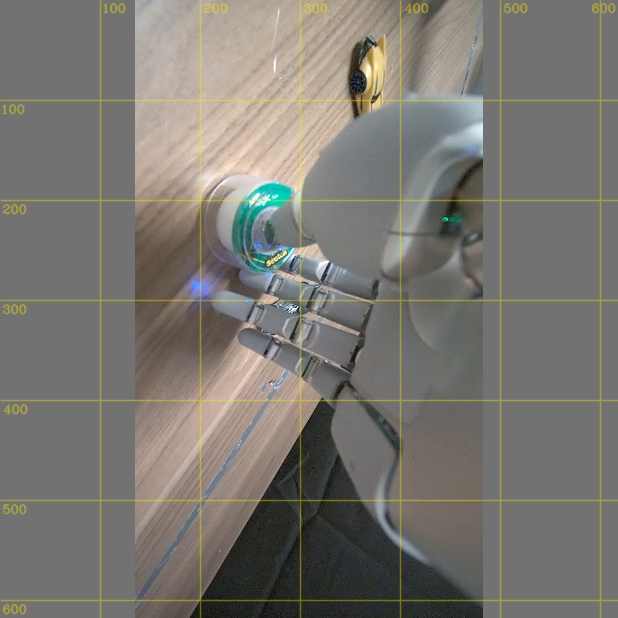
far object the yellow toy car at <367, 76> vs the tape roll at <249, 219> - The yellow toy car.
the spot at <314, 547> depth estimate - 43.5 centimetres.
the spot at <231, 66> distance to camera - 10.3 centimetres.
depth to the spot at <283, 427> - 38.8 centimetres.
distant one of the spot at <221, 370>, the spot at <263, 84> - The spot at <221, 370>.
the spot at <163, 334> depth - 13.1 centimetres.
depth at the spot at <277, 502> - 48.0 centimetres.
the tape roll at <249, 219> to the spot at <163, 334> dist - 8.6 centimetres.
